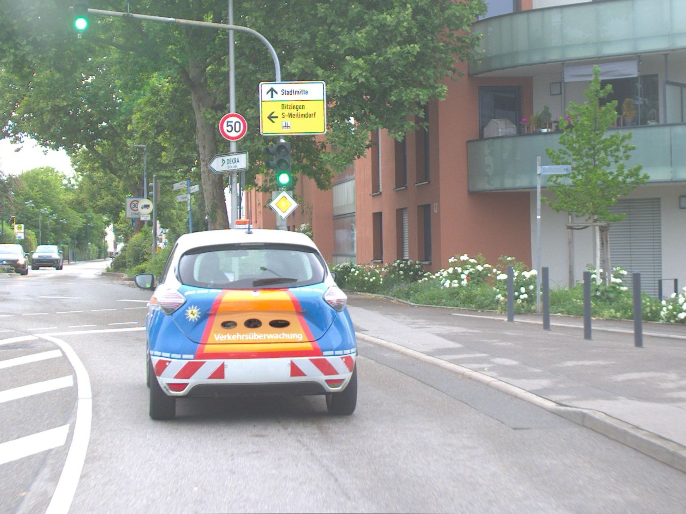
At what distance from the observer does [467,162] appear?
1437 inches

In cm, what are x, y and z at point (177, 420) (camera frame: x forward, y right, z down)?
(1140, -129, 127)

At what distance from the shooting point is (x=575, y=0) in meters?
36.1

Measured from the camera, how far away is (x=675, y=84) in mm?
34580

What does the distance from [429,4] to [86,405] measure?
63.5ft

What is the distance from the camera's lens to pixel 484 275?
29619 mm

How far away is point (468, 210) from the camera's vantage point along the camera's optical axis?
36.5 meters

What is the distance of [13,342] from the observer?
2114cm

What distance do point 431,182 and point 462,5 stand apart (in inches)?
276

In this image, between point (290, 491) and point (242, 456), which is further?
point (242, 456)

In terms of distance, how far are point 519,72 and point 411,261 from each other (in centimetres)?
556

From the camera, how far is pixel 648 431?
34.0 ft

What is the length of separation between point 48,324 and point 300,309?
15.2 m

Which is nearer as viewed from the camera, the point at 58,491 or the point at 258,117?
the point at 58,491

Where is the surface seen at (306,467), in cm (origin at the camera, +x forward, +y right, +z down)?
(975, -24, 138)

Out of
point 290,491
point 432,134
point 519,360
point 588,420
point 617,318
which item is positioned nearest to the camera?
point 290,491

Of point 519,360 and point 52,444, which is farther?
point 519,360

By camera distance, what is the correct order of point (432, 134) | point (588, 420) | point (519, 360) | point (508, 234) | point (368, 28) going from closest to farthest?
point (588, 420)
point (519, 360)
point (368, 28)
point (508, 234)
point (432, 134)

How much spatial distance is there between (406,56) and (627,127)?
576cm

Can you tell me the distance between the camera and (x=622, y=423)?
1095 cm

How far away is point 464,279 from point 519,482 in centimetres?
2064

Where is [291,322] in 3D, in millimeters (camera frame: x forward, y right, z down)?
(11202, -395, 499)

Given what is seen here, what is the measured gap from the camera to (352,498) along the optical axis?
850 cm
